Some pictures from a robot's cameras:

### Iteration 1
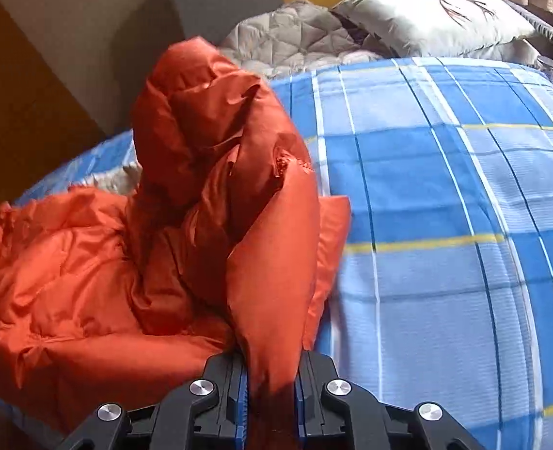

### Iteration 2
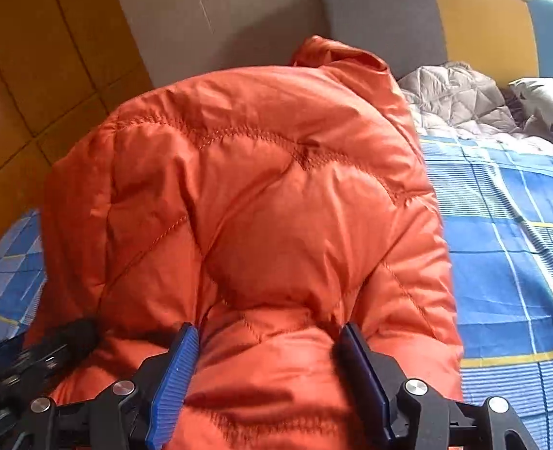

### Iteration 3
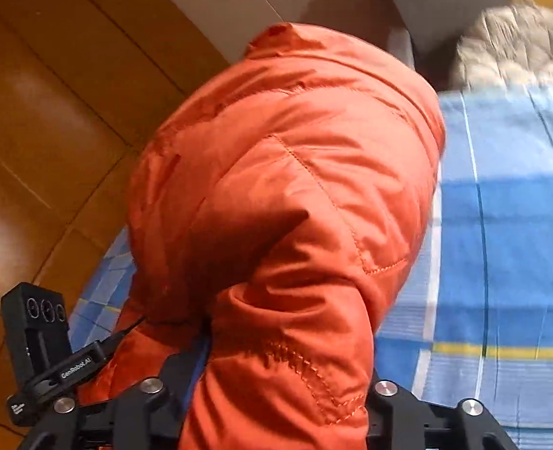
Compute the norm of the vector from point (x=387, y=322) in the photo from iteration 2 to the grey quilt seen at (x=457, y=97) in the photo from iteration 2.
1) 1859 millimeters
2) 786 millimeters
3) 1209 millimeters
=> 2)
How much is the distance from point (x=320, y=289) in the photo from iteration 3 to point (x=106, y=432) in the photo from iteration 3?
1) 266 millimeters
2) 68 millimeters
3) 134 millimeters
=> 2)
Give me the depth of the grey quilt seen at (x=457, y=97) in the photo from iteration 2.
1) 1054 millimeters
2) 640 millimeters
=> 2)
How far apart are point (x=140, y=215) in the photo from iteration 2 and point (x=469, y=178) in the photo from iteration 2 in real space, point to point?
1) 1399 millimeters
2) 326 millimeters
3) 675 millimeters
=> 2)
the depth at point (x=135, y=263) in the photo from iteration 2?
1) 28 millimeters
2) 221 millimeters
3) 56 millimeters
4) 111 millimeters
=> 4)
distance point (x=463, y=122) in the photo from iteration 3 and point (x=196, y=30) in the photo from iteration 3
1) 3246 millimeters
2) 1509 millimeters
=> 2)
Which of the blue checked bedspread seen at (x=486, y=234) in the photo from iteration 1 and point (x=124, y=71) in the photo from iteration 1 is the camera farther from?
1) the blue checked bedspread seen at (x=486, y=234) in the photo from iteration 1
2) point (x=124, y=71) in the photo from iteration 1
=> 2)
